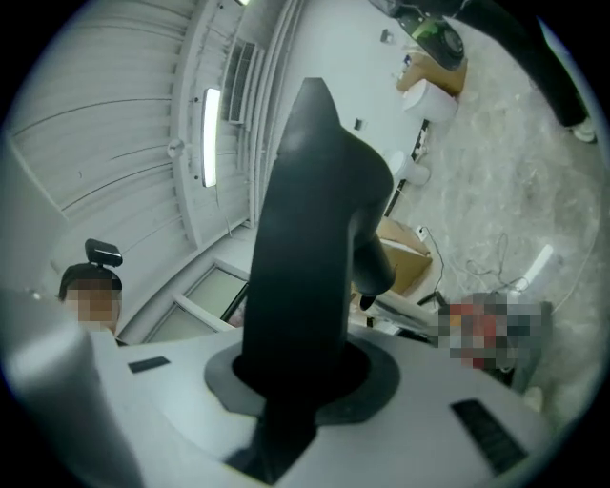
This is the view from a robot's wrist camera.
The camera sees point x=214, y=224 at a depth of 2.2 m.
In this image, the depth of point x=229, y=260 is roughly 2.1 m.
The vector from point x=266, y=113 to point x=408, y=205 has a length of 2.5 m.
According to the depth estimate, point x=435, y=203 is 1.2 m from the camera.
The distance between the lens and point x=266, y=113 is 1.8 m.
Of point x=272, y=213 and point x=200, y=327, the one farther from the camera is point x=200, y=327.
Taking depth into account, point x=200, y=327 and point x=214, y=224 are 1.6 m apart.
